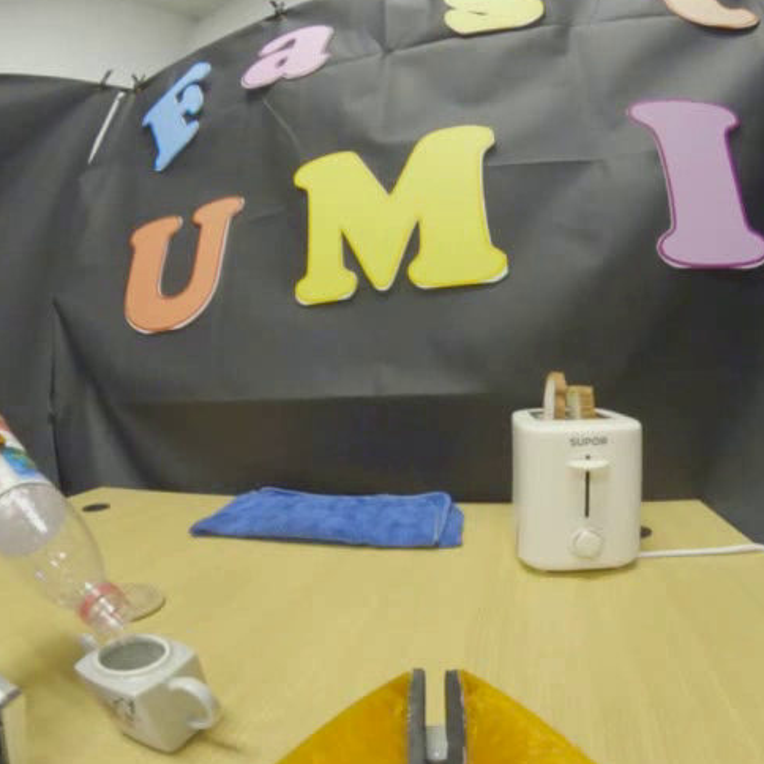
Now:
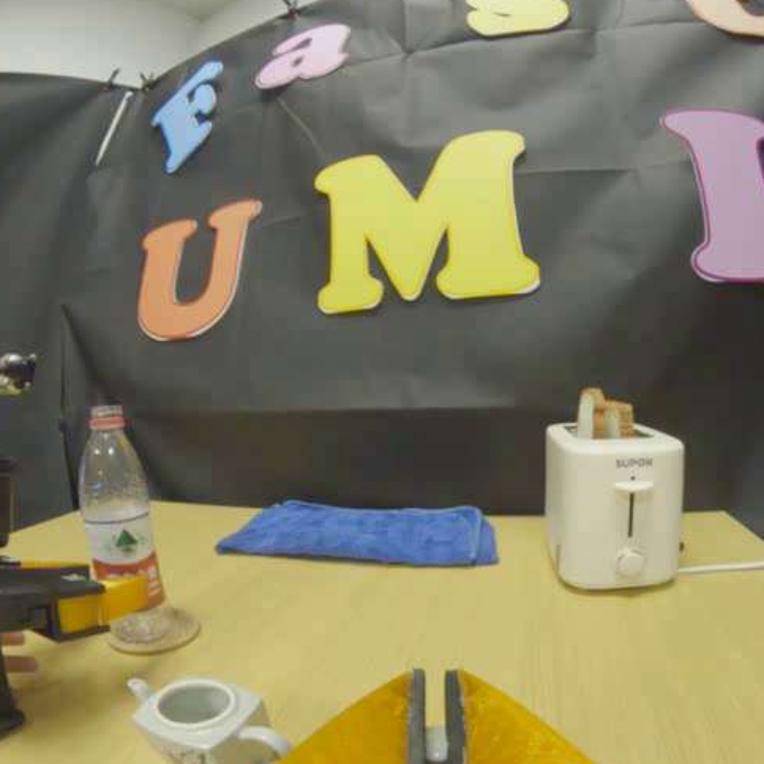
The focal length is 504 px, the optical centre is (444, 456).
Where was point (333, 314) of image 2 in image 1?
[310, 306]
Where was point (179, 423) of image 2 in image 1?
[162, 414]
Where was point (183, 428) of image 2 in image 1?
[166, 418]
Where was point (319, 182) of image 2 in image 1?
[298, 178]
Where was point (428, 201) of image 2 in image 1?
[401, 194]
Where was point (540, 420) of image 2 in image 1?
[508, 406]
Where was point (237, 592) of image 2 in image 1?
[206, 572]
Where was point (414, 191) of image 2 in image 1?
[388, 185]
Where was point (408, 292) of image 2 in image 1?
[380, 283]
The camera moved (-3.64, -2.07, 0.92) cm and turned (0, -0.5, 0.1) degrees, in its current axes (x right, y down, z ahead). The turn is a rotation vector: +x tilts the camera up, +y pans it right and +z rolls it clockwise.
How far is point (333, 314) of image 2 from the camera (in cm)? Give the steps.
Match in image 1: (310, 306)
Lens distortion: too large to triangulate
Depth by eye ≈ 76.0 cm
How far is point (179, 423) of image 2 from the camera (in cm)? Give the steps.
Match in image 1: (162, 414)
Lens distortion: too large to triangulate
Depth by eye ≈ 87.2 cm
